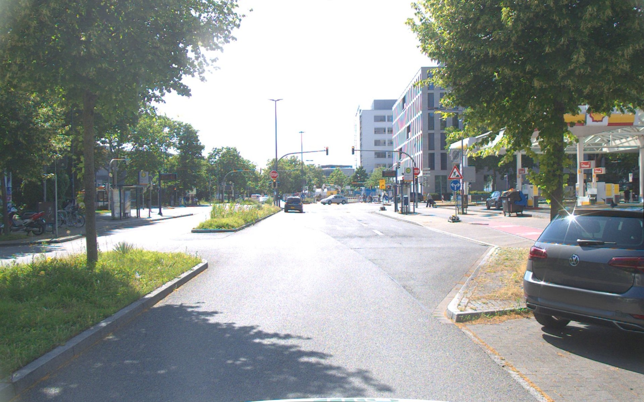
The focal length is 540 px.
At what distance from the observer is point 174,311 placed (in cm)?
708

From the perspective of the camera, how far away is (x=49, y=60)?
791 centimetres

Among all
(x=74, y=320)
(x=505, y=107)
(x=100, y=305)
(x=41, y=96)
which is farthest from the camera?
(x=505, y=107)

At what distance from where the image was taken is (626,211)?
215 inches

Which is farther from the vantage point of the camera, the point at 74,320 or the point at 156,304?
the point at 156,304

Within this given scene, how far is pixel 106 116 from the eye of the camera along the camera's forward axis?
9.47 meters

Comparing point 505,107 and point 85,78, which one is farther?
point 505,107

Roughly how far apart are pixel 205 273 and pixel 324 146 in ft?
162

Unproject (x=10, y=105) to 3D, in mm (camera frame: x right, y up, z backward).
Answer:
(-11284, 3135, -19317)

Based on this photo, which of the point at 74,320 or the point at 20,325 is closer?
the point at 20,325

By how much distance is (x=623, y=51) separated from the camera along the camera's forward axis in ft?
24.4

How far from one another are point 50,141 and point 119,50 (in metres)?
16.2

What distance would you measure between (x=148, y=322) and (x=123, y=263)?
9.25ft

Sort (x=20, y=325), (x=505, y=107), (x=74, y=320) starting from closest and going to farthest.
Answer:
(x=20, y=325), (x=74, y=320), (x=505, y=107)

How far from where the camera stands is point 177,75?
8.38 m

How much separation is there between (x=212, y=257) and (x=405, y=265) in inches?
185

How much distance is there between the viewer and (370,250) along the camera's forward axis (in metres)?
15.7

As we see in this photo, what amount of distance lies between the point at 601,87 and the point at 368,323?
4.83m

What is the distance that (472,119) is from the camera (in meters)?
9.56

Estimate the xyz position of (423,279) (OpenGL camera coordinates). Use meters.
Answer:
(1.80, -1.46, -10.14)

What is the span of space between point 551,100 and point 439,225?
19.6m

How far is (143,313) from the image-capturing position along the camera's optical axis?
693 cm

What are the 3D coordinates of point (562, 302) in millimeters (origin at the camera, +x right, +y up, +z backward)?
(2469, -1044, -5668)
